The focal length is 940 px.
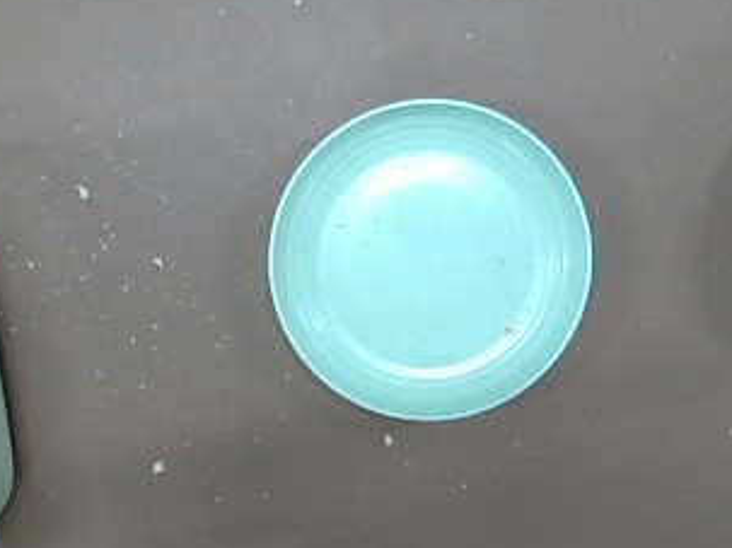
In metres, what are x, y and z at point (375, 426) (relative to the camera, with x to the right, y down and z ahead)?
(0.006, 0.099, 0.611)

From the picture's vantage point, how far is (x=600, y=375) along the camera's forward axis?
2.013 ft

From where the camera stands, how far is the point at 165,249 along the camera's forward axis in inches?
23.59

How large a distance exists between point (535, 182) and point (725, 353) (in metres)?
0.170

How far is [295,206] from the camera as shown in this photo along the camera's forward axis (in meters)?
0.585

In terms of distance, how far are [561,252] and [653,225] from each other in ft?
0.218

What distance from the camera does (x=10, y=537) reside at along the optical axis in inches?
23.99

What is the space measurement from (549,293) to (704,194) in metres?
0.119

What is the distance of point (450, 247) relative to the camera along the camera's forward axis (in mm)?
598

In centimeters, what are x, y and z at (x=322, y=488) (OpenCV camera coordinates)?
(-2.9, 14.1, 61.3)

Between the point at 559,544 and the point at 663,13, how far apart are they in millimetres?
348

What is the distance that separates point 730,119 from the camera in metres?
0.605

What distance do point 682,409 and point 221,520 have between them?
0.310 meters

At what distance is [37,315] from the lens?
0.599 m

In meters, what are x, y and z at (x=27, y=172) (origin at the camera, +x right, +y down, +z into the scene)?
(-0.218, -0.065, 0.593)

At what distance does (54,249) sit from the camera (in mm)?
597

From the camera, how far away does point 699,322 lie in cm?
61.4

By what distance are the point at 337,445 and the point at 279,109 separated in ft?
0.722
